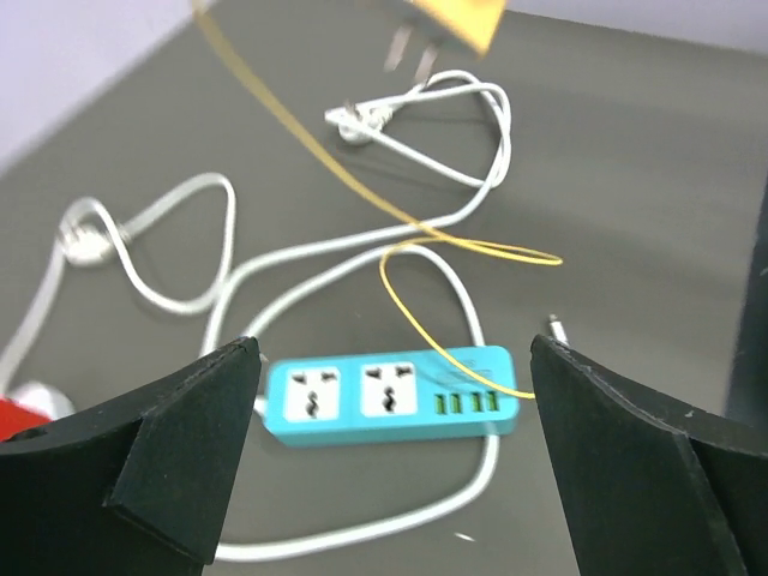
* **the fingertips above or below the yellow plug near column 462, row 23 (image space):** below
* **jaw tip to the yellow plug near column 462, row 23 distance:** 10 cm
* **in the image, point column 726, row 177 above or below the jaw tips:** above
